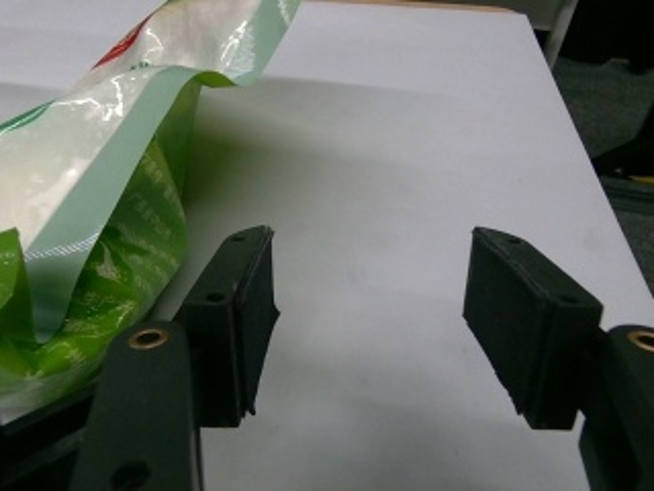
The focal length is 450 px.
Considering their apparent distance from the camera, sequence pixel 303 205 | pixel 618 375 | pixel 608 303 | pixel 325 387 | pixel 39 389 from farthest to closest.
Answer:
1. pixel 303 205
2. pixel 608 303
3. pixel 325 387
4. pixel 39 389
5. pixel 618 375

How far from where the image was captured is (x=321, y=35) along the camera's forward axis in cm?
30.5

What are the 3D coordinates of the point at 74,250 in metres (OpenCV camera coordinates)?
(-0.047, 0.001, 0.084)

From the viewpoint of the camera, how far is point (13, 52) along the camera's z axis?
0.29 m

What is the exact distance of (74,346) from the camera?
0.09m

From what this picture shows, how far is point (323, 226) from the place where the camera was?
0.17 meters

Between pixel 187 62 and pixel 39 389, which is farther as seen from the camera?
pixel 187 62

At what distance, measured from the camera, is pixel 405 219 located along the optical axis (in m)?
0.18

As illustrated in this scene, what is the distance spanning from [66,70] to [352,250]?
223 mm

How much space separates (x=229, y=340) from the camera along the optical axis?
72 millimetres

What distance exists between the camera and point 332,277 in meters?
0.16

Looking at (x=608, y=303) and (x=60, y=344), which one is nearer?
(x=60, y=344)

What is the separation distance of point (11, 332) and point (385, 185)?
0.15 metres

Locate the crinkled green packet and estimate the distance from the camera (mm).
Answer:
(54, 246), 83 mm

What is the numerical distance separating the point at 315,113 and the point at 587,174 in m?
0.13

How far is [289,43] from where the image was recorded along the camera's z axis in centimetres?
29.5

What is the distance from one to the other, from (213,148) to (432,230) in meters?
0.11

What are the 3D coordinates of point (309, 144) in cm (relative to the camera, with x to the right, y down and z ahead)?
(-0.8, -4.9, 21.4)
